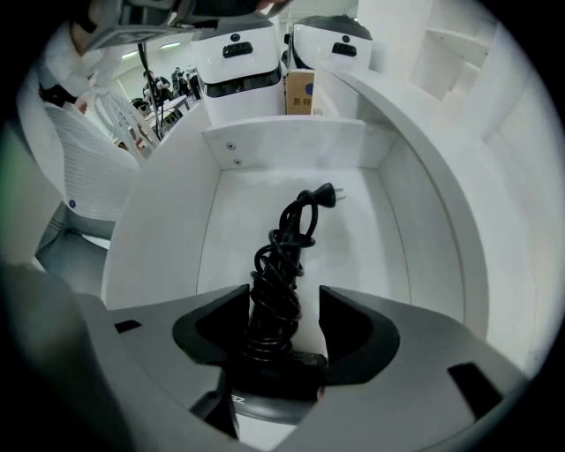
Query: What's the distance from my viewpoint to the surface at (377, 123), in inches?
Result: Roughly 5.6 in from the viewpoint.
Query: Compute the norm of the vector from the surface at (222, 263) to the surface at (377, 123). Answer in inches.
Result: About 11.6 in.
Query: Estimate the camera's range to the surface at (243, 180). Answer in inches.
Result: 8.4 in, roughly.
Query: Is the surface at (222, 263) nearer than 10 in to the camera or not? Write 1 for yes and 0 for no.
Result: 1
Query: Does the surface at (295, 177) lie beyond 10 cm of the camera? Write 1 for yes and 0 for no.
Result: 1
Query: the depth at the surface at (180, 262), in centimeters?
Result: Estimated at 13.0 cm.
